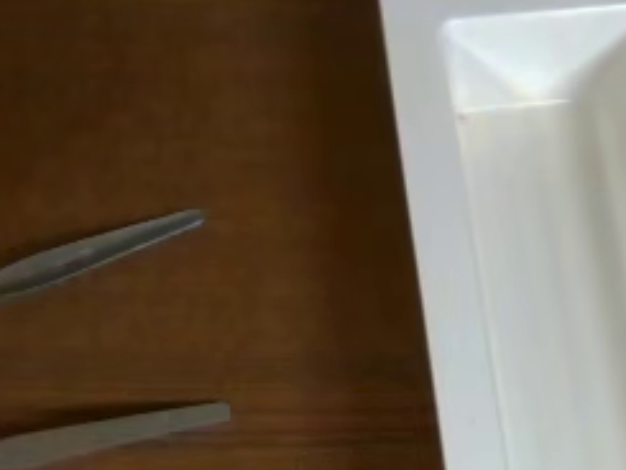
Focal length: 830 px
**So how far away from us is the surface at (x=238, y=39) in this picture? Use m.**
0.328 metres

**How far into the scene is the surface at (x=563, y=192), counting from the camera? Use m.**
0.298 metres

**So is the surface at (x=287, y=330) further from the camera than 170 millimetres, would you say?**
yes

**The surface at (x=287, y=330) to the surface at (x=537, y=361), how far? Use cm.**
8.8 centimetres

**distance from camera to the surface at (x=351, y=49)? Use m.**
0.323 metres

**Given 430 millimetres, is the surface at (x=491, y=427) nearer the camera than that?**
yes

